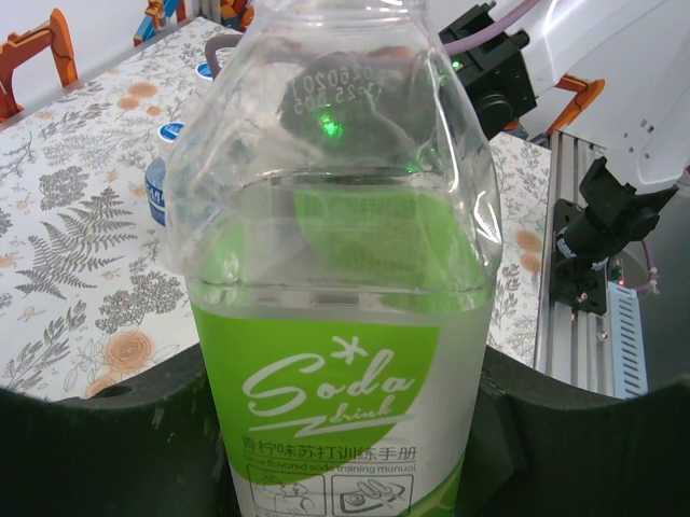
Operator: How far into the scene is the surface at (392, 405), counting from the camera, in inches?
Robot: 2.6 in
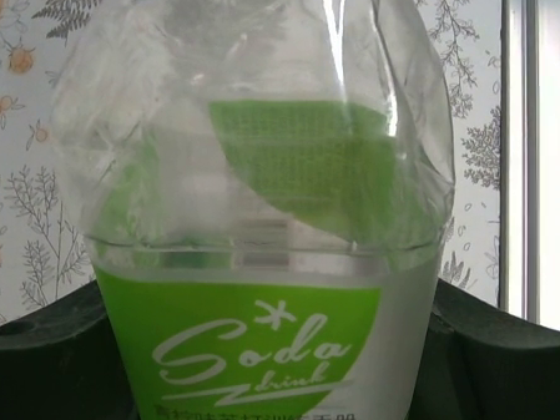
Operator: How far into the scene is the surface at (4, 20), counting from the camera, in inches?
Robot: 13.4 in
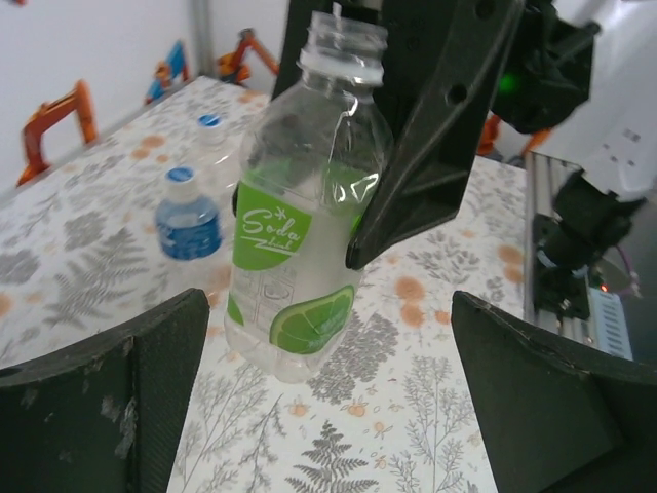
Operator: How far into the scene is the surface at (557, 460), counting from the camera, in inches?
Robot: 3.1 in
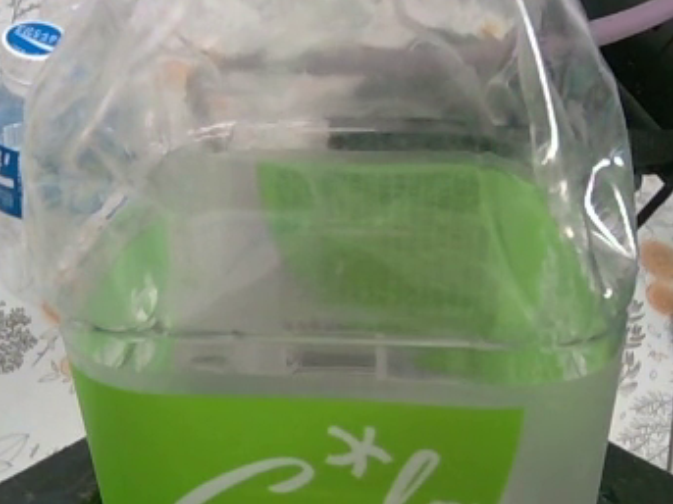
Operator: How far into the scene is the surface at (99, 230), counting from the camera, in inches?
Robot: 2.5 in
